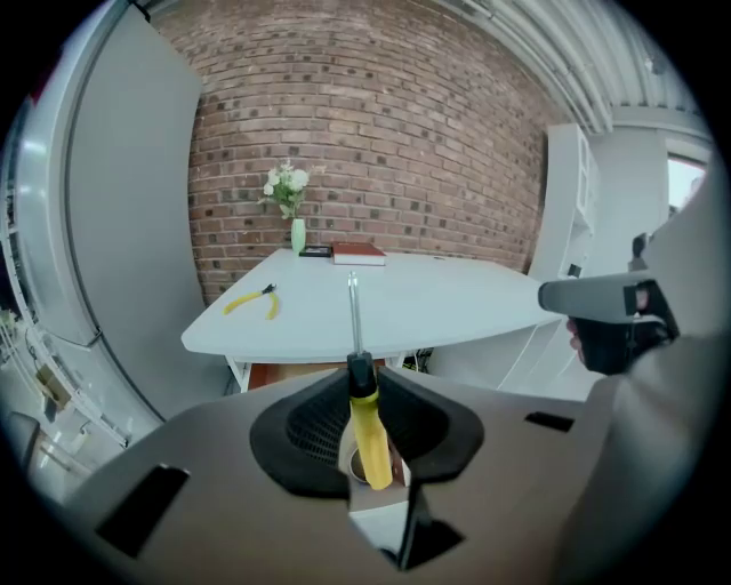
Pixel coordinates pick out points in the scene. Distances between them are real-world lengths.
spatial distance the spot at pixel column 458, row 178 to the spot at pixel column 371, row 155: 46 centimetres
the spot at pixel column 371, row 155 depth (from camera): 61 centimetres
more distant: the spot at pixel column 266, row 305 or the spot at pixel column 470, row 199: the spot at pixel column 470, row 199
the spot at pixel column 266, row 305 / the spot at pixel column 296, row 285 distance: 9 centimetres
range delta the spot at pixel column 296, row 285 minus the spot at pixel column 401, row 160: -29 centimetres
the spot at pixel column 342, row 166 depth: 60 centimetres
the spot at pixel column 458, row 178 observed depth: 72 centimetres
